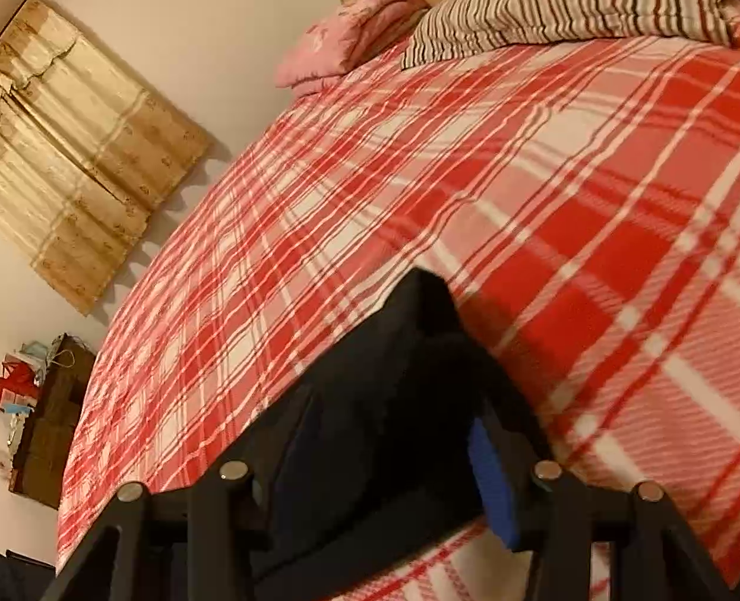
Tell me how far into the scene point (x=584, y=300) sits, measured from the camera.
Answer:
I'd say 13.7 centimetres.
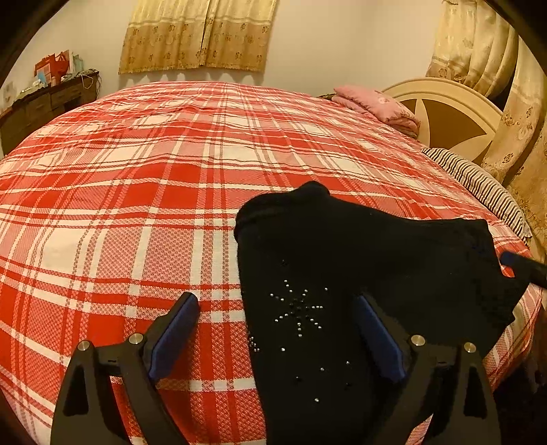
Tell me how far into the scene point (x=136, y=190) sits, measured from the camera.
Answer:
I'd say 15.7 centimetres.
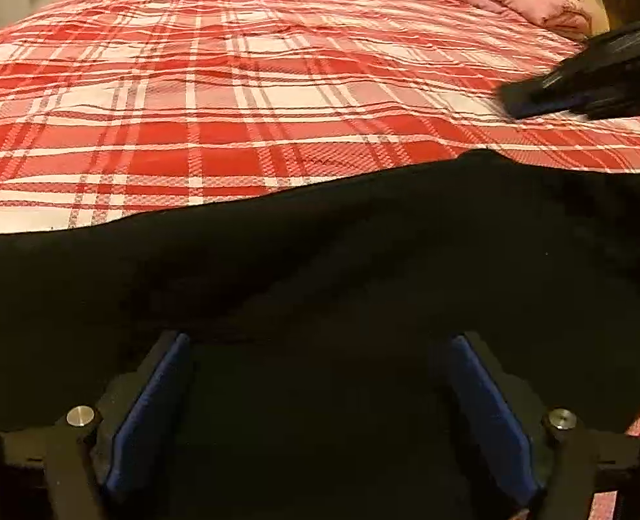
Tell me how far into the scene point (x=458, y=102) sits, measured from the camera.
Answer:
I'd say 32.6 centimetres.
